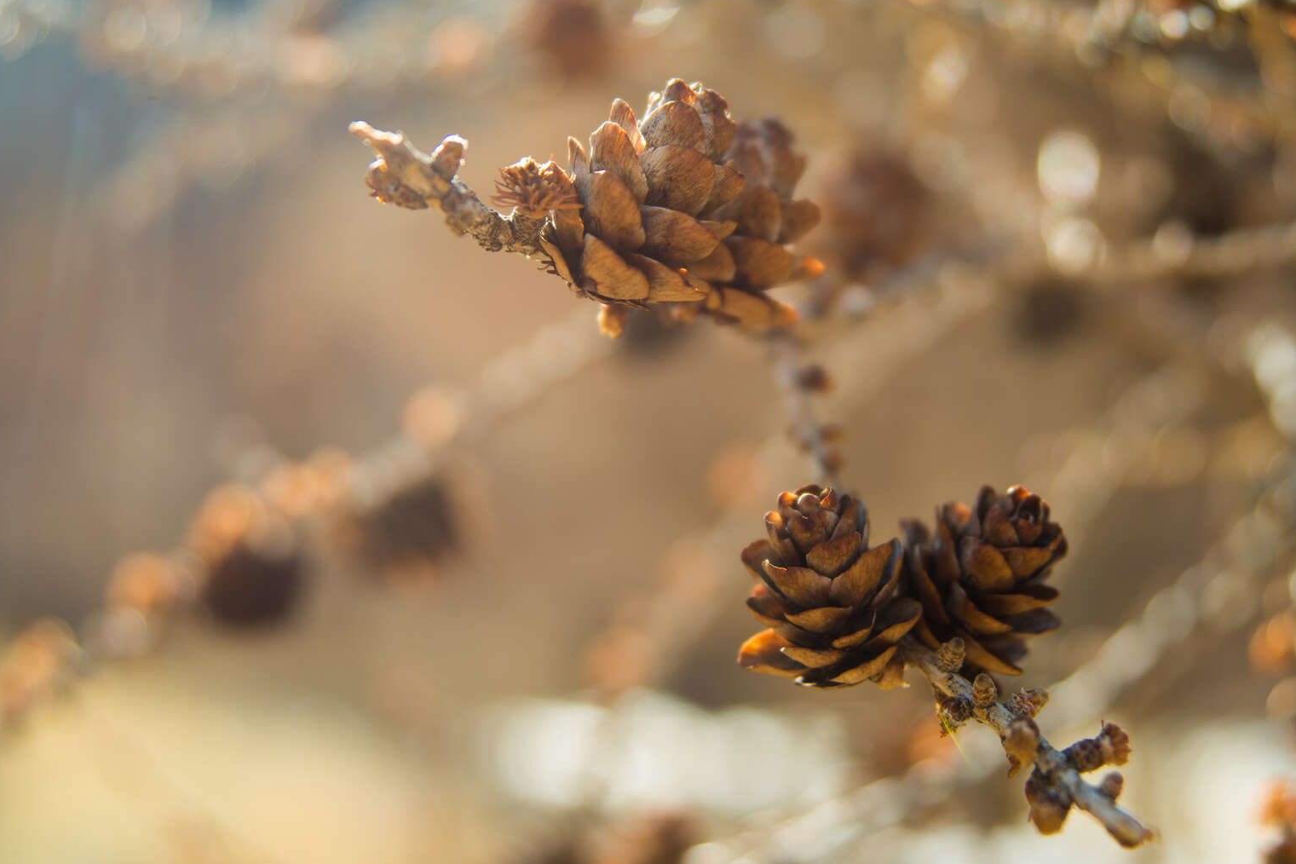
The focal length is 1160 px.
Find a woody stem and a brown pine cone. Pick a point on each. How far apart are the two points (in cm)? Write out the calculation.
Woody stem: pixel (1020, 736), depth ≈ 9.6 cm
Brown pine cone: pixel (673, 212), depth ≈ 10.5 cm
Gap in the image plane ≈ 5.4 cm
Depth gap = 10.5 - 9.6 = 0.9 cm
Straight-line distance = √(gap in the image plane² + depth gap²) = √(5.4² + 0.9²) = 5.5 cm
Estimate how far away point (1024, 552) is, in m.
0.114
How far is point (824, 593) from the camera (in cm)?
10.8
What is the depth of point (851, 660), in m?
0.107
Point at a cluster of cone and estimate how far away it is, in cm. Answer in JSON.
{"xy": [896, 588], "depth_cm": 11.5}
